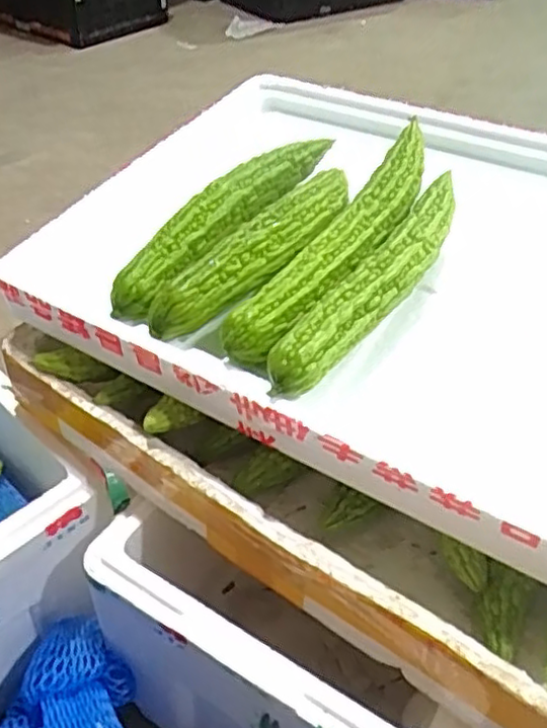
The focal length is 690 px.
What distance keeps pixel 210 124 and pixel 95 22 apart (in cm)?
180.1

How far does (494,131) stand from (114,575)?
1.781ft

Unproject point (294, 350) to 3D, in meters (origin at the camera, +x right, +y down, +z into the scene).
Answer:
(0.014, -0.009, 0.457)

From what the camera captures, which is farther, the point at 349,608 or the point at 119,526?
the point at 119,526

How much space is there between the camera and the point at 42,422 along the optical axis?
0.603 meters

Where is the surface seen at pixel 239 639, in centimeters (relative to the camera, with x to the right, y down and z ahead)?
(-2.3, 18.9, 47.4)

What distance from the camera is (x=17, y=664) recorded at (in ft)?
2.051

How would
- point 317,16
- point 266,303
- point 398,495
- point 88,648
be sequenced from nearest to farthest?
point 398,495 → point 266,303 → point 88,648 → point 317,16

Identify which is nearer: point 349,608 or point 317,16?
point 349,608

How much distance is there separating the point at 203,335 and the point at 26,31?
2121mm

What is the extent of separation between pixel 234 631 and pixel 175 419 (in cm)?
15.7

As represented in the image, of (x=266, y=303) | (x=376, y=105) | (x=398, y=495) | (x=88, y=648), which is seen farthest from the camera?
(x=376, y=105)

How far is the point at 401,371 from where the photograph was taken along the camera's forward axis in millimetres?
534

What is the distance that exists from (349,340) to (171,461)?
15.7 cm

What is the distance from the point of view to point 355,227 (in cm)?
55.7

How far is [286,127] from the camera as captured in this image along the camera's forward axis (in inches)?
31.65

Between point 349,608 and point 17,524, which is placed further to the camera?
point 17,524

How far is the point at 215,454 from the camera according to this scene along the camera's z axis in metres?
0.561

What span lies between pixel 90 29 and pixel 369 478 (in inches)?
89.35

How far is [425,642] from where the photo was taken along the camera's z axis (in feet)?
1.375

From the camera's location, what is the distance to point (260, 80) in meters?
0.793

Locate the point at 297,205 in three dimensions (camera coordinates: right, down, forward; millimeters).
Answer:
(20, -132, 570)

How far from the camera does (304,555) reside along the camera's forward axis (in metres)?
0.454
